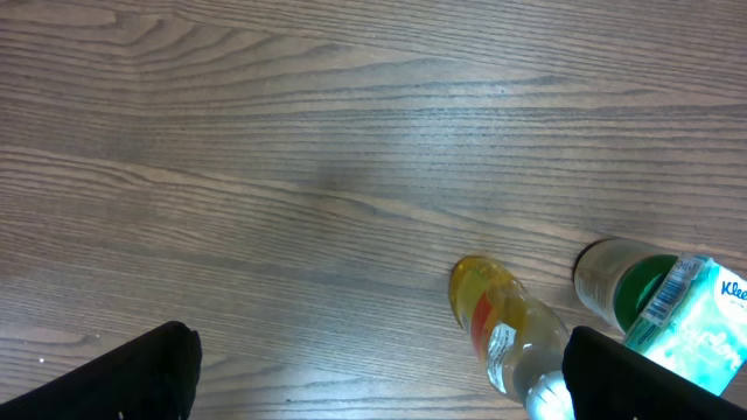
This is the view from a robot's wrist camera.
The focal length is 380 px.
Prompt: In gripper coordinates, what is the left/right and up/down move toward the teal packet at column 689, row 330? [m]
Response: right 0.181 / down 0.084

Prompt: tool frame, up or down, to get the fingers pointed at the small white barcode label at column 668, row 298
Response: down

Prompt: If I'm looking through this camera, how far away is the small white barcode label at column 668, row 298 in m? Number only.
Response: 0.224

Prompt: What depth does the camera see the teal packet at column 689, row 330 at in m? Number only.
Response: 0.215

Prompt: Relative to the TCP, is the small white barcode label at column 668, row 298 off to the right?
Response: Yes

